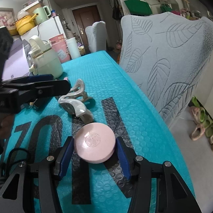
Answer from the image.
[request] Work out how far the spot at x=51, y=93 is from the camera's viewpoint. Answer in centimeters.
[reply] 9.9
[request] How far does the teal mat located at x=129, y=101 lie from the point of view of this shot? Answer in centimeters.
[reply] 17.8
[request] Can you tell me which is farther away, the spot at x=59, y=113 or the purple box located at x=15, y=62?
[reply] purple box located at x=15, y=62
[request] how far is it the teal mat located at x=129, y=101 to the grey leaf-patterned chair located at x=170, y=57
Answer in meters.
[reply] 0.155
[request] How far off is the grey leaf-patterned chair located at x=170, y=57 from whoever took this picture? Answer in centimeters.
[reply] 18.1
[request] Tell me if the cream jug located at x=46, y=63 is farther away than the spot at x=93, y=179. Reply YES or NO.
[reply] YES
